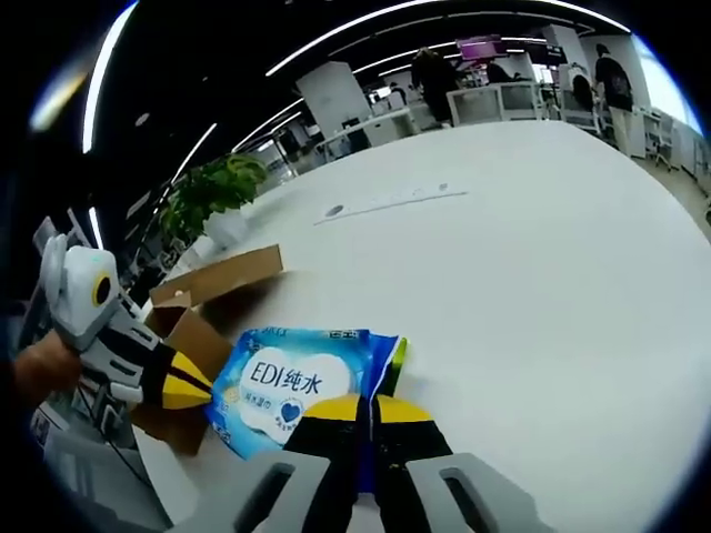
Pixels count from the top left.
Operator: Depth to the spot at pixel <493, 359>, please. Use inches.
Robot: ~5.4 inches
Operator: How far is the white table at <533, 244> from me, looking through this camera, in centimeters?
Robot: ~18.8 centimeters
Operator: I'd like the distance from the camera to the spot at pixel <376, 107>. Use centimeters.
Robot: ~415.2 centimeters
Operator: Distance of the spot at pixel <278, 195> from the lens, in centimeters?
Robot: ~92.1 centimeters
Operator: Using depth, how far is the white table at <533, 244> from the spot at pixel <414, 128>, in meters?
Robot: ~2.981 meters
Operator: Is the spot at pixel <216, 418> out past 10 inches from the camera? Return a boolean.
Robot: False
